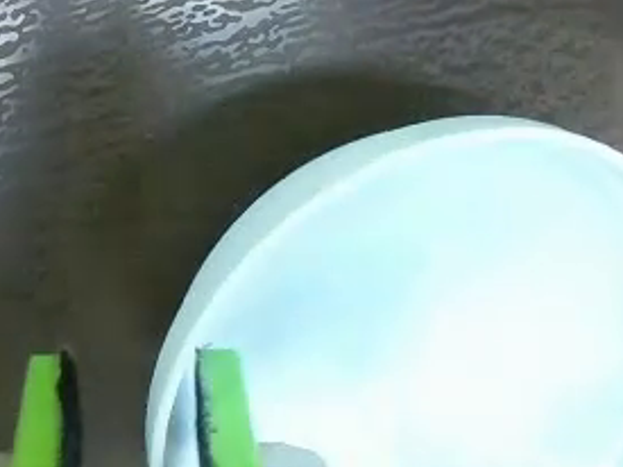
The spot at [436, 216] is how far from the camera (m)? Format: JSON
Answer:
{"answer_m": 0.163}
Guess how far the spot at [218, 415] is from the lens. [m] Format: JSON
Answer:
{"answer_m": 0.125}
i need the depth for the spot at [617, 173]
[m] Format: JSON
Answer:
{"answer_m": 0.151}
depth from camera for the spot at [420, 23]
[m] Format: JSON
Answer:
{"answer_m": 0.174}
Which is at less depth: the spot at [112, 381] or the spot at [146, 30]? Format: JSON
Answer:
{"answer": "spot at [146, 30]"}
